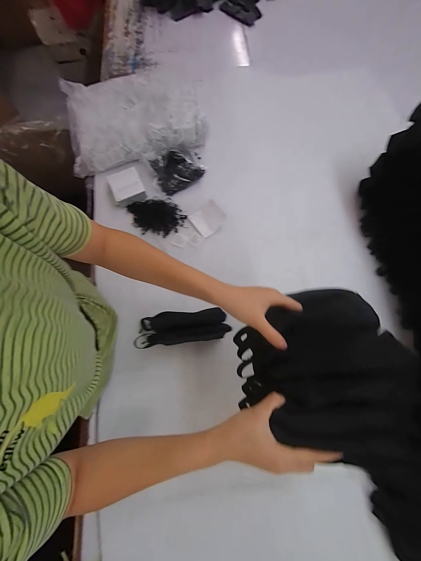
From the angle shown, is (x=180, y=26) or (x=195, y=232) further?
(x=180, y=26)

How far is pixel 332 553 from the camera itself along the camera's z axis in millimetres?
479

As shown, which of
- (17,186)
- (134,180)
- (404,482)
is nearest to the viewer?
(17,186)

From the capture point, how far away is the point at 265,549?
48.9 cm

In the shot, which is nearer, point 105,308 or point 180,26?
point 105,308

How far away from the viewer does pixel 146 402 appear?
1.704 ft

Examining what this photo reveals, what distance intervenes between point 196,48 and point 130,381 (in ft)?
4.726

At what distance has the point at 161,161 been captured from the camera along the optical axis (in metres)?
0.707

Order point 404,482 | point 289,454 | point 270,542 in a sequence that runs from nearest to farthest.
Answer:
1. point 289,454
2. point 404,482
3. point 270,542

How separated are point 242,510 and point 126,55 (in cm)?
160.9

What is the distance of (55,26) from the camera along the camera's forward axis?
1469 millimetres

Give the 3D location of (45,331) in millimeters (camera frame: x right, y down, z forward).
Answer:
(-188, 59, 258)

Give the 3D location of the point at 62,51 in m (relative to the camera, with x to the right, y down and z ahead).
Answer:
(-0.984, -1.521, 1.491)

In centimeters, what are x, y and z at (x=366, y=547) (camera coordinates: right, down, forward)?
(32.6, 55.7, 47.0)

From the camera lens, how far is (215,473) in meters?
0.510

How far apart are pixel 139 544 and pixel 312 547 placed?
1.224ft

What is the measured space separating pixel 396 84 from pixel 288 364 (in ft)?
6.058

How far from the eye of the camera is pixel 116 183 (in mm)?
696

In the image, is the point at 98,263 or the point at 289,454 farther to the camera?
the point at 98,263

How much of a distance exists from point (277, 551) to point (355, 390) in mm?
505

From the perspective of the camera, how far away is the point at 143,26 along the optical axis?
1008mm

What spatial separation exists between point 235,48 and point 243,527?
167.1 centimetres

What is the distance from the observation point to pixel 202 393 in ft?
1.747
